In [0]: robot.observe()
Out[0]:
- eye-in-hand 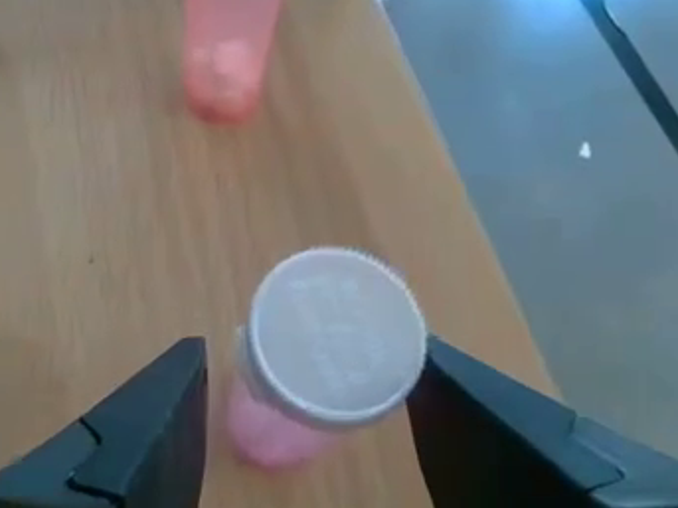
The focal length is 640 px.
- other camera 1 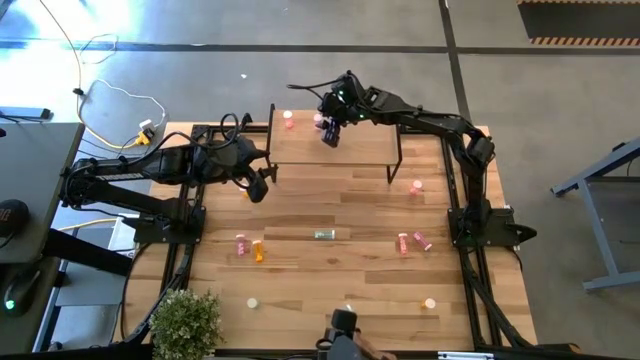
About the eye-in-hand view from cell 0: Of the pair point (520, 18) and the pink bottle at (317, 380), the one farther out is point (520, 18).
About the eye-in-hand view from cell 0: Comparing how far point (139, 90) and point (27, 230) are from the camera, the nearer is point (27, 230).
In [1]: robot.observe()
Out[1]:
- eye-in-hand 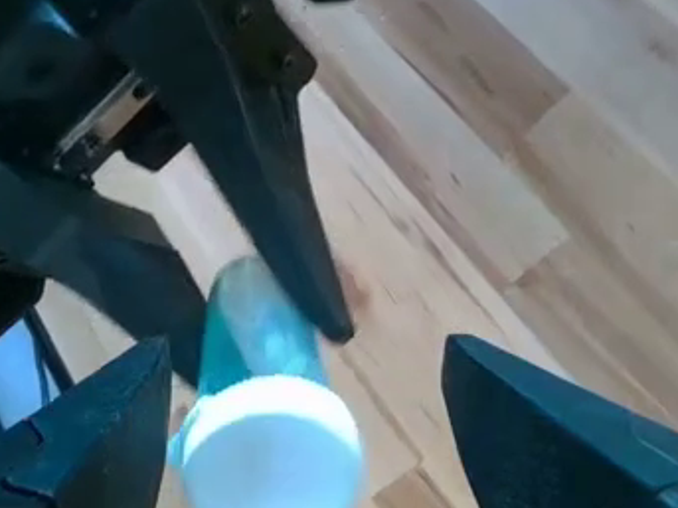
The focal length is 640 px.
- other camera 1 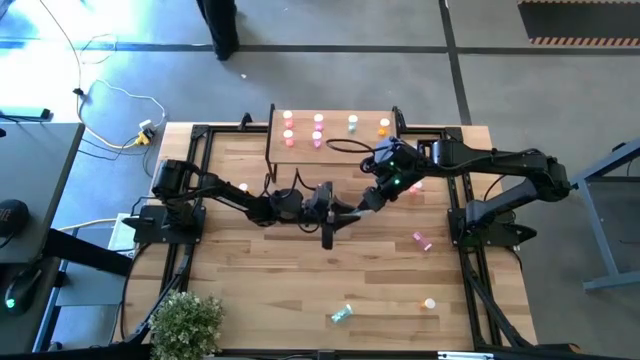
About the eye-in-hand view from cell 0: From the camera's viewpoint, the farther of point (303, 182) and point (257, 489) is point (303, 182).
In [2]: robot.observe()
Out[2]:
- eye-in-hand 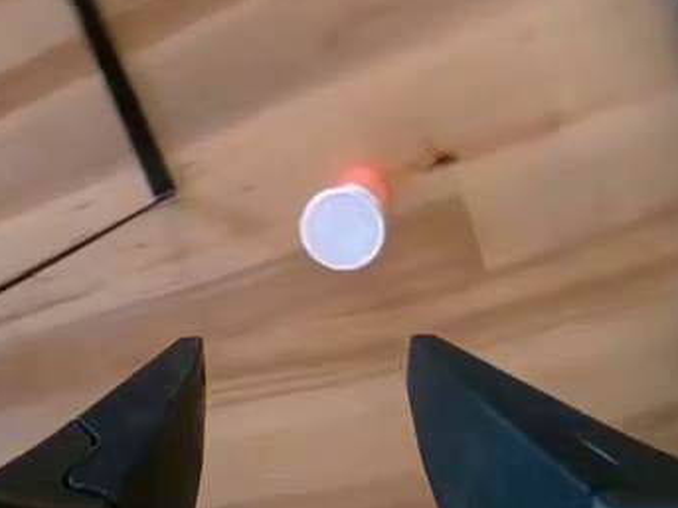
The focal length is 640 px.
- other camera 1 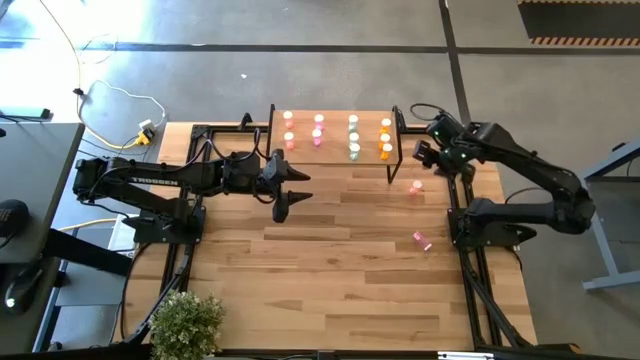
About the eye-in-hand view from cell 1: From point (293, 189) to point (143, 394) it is seven centimetres.
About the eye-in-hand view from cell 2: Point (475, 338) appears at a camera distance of twenty-eight centimetres.
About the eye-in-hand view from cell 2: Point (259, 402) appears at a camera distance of thirty centimetres.
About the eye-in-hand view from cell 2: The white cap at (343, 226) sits twenty-one centimetres from the camera.
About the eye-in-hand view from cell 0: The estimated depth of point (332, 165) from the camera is eighteen centimetres.
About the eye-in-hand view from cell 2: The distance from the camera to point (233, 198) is twenty-seven centimetres.
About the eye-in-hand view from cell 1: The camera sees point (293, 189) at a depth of fourteen centimetres.
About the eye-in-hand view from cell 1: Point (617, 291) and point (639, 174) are five centimetres apart.
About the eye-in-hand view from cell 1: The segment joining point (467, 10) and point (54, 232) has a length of twenty-five centimetres.
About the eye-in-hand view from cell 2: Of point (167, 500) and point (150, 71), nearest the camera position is point (167, 500).
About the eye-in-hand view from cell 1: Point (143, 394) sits eight centimetres from the camera.
